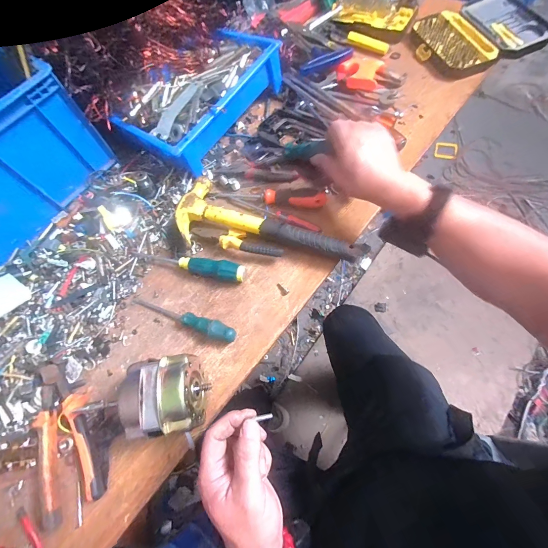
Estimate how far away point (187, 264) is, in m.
0.45
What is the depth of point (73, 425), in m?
0.36
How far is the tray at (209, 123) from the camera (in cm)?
56.1
